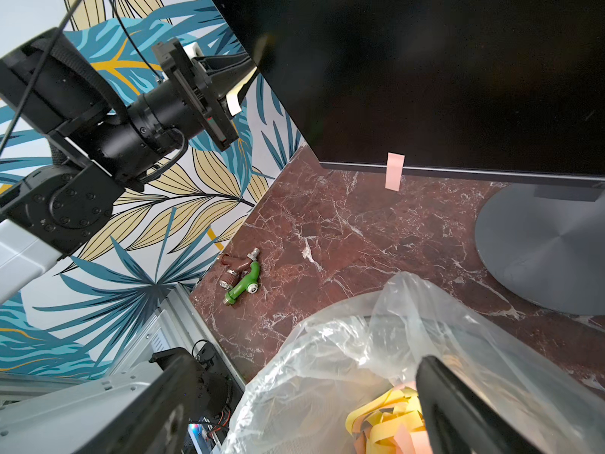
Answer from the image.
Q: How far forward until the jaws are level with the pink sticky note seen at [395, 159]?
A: 10.0 in
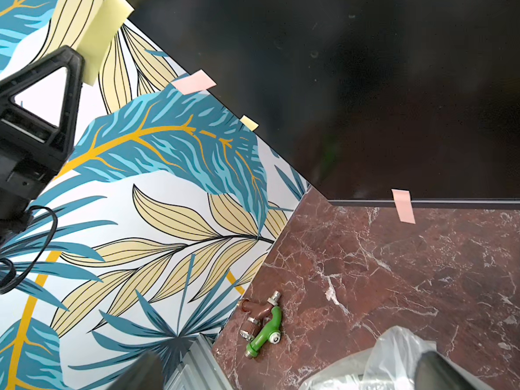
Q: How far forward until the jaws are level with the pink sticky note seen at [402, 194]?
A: 10.0 in
